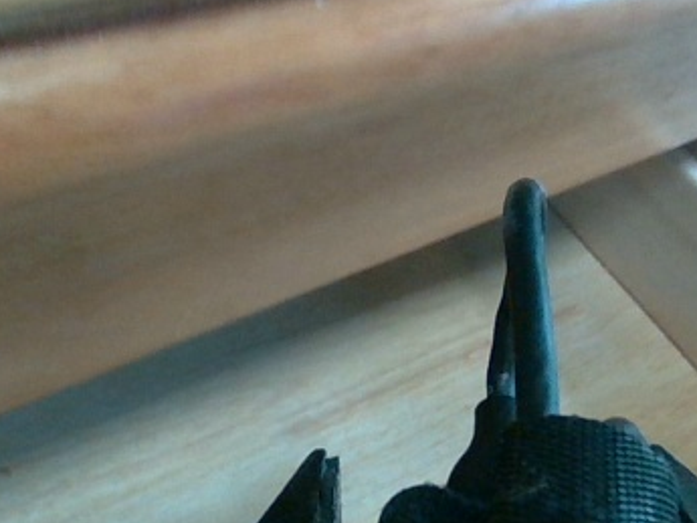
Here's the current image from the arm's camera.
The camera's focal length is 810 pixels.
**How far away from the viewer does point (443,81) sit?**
around 5.5 inches

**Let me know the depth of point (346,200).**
around 7.0 inches

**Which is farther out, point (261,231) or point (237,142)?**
point (261,231)

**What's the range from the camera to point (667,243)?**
around 13.3 inches

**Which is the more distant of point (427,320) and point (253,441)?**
point (427,320)

